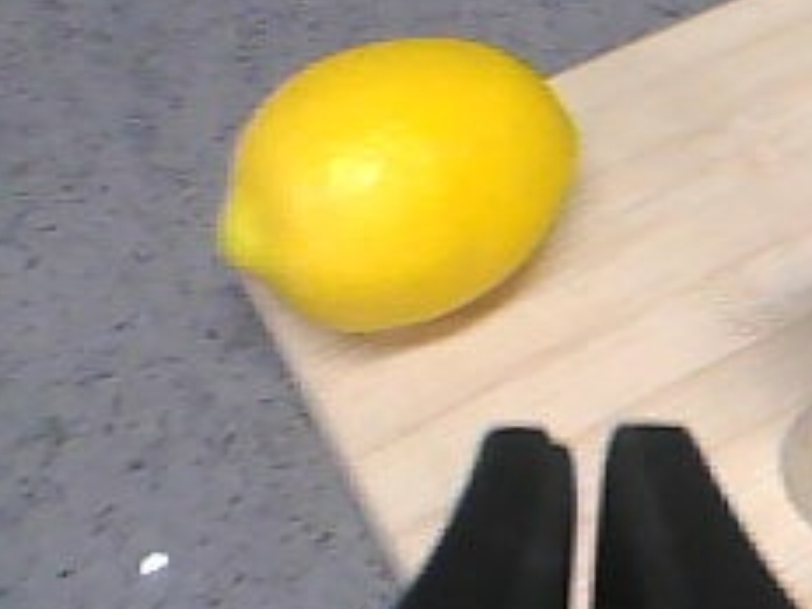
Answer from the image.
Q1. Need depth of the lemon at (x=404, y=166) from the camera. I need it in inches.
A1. 14.8

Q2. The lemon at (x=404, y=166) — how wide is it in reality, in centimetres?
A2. 6.8

